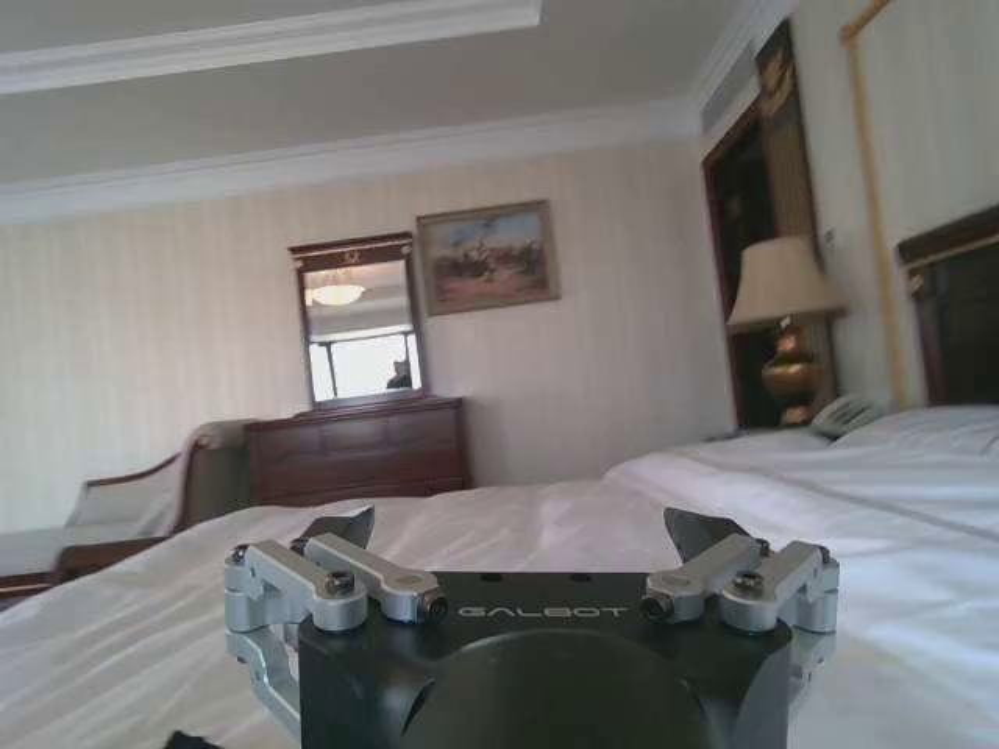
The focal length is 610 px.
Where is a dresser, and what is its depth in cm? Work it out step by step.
Pixel: (397, 448)
Edges: (249, 467), (463, 441)
Apparent span = sqrt((463 - 249)**2 + (467 - 441)**2) = 216 px
Physical span ~ 111.3 cm
Depth = focal length * physical span / apparent span = 610 * 111.3 / 216 = 314.3 cm
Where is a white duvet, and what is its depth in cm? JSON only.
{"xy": [113, 659], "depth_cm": 70.1}
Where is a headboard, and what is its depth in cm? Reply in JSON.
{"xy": [952, 261], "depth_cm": 169.6}
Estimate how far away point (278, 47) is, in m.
2.658
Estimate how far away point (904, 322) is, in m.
1.978
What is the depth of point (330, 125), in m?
3.369
